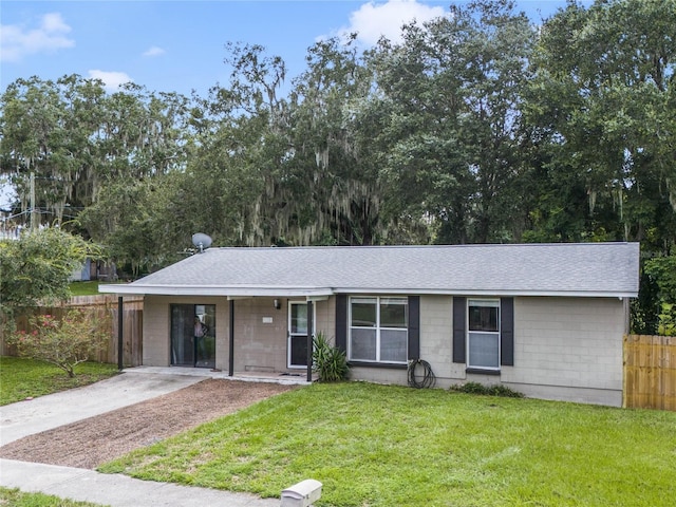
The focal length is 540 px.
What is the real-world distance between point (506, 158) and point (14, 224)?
25.8 metres

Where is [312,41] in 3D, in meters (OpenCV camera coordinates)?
(-1.26, -10.33, 26.55)

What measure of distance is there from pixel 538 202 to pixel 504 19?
7.92 m

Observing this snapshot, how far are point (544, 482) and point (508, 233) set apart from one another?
19752mm

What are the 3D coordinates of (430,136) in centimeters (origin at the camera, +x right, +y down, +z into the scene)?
(362, -457, 2128)

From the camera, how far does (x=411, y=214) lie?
23.3 metres

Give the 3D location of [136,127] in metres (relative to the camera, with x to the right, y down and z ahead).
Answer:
(-12.19, -7.65, 32.97)

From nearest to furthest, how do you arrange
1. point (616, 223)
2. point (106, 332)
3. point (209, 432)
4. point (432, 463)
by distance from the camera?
point (432, 463) → point (209, 432) → point (106, 332) → point (616, 223)

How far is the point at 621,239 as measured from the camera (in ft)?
68.8

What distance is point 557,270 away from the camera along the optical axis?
11.3 metres

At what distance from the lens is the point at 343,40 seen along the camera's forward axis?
2673 centimetres

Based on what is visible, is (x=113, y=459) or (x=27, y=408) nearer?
(x=113, y=459)

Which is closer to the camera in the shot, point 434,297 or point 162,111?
point 434,297

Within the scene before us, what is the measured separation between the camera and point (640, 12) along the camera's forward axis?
16.8 m

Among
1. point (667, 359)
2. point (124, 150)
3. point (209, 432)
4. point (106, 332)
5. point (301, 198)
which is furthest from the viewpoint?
point (124, 150)

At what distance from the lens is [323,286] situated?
12.2m

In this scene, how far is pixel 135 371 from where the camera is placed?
44.6 ft

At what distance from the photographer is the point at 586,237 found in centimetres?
2141

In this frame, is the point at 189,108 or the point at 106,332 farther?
the point at 189,108

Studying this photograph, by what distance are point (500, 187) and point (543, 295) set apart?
13.6 metres

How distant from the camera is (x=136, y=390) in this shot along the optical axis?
11656 millimetres

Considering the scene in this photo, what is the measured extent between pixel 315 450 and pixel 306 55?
23.3m

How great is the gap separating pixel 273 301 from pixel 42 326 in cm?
581
